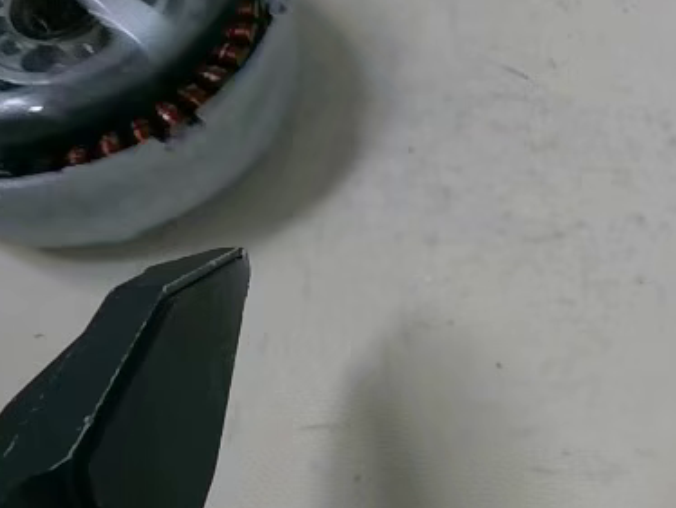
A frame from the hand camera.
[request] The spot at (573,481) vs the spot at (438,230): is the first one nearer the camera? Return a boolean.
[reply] true
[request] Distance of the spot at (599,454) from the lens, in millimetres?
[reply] 129 millimetres
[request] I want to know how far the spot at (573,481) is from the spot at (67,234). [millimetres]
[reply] 103 millimetres
